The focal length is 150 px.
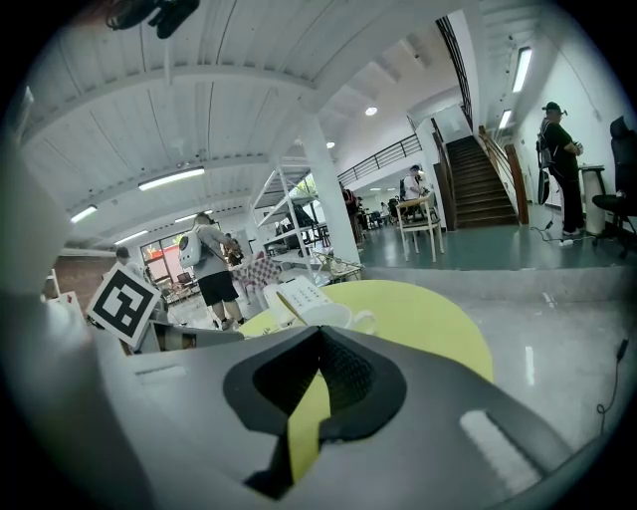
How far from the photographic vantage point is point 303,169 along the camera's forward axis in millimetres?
2009

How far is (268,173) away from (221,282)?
2.78 meters

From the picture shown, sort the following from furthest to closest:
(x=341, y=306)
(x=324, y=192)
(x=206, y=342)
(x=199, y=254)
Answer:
(x=324, y=192) > (x=199, y=254) > (x=341, y=306) > (x=206, y=342)

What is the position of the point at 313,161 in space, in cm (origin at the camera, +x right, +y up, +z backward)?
(-10.7, 122.0, -184.2)

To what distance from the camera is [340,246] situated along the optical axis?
196.5 cm

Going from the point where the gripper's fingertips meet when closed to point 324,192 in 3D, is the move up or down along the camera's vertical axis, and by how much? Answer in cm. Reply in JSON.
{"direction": "up", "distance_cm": 83.1}

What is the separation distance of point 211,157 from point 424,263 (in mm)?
3728

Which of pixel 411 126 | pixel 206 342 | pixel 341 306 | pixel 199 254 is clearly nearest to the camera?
pixel 206 342

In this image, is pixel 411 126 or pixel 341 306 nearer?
pixel 341 306

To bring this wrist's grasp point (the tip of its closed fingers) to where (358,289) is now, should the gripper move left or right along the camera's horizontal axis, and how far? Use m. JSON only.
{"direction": "right", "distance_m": 0.126}

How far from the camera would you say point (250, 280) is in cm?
174.1

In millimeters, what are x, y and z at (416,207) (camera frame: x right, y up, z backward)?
(1500, 705, -2080)

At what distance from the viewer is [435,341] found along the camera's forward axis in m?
0.19

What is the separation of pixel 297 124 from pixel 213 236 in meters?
1.94

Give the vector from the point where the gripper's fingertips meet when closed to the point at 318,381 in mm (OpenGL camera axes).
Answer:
(2, -153, -92)

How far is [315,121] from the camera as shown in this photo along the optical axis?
1.71 metres

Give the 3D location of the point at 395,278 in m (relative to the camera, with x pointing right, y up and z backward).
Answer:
(0.842, -0.292, -1.583)

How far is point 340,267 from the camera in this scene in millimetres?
1603

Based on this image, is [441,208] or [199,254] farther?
[441,208]

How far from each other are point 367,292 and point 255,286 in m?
1.71

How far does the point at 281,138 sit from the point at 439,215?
3.21 metres

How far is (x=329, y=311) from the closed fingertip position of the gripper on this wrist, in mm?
153

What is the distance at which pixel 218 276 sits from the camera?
1.52m

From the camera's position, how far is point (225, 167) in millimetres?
2390

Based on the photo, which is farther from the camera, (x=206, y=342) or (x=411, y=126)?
(x=411, y=126)

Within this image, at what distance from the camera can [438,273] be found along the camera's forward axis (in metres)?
1.19

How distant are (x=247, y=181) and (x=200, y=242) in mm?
3187
